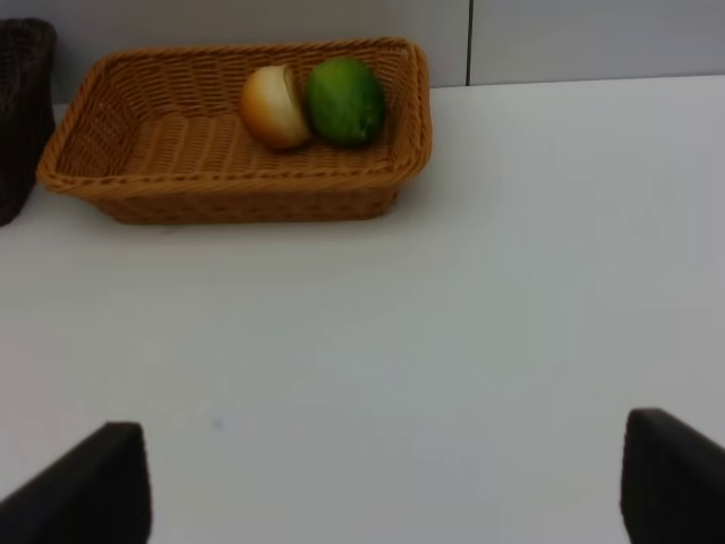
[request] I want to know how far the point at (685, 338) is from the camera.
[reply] 417 mm
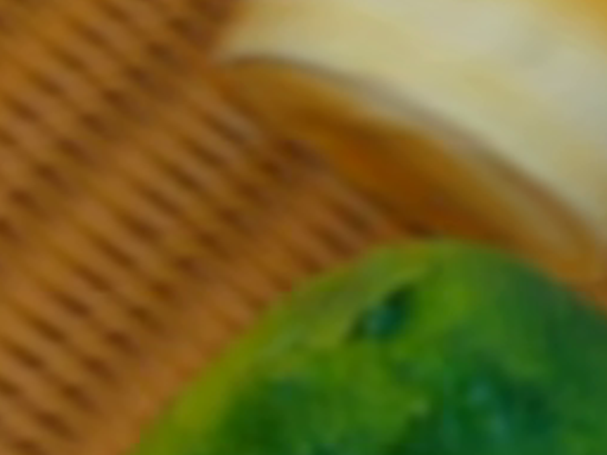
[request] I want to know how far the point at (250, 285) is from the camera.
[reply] 227 mm
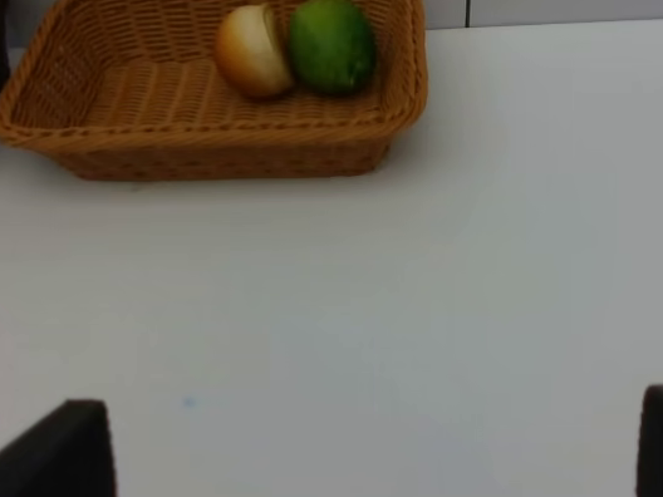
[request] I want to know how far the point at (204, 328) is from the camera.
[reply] 436 mm
